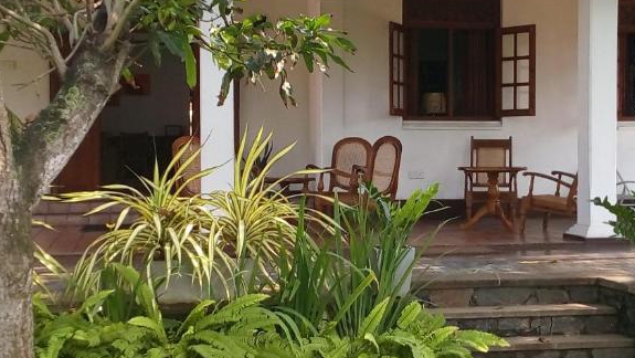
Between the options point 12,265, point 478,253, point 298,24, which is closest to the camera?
point 12,265

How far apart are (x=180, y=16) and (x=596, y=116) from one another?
4306 millimetres

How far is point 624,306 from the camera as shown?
509cm

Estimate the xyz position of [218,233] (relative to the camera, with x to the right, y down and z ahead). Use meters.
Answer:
(-0.52, 0.28, 4.59)

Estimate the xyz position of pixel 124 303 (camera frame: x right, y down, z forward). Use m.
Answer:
(-0.94, 0.61, 4.35)

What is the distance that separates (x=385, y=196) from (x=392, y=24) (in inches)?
165

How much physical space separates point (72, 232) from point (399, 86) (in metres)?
3.61

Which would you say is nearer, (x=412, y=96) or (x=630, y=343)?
(x=630, y=343)

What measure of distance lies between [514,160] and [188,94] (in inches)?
249

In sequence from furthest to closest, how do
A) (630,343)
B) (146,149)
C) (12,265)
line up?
1. (146,149)
2. (630,343)
3. (12,265)

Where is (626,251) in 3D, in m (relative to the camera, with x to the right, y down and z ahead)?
(2.39, 0.56, 6.68)

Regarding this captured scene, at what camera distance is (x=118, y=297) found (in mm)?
4306

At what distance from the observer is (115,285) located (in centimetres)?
434

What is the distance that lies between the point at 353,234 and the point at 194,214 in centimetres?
90

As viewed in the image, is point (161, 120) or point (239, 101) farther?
point (161, 120)

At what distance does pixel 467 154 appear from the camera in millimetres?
9282

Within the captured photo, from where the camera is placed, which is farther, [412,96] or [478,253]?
[412,96]

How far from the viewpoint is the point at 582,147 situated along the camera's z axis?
716cm

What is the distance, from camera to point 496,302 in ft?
17.4

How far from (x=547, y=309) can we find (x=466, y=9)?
491cm

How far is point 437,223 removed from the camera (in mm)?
8897

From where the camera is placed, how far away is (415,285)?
202 inches

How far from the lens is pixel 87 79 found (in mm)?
3655
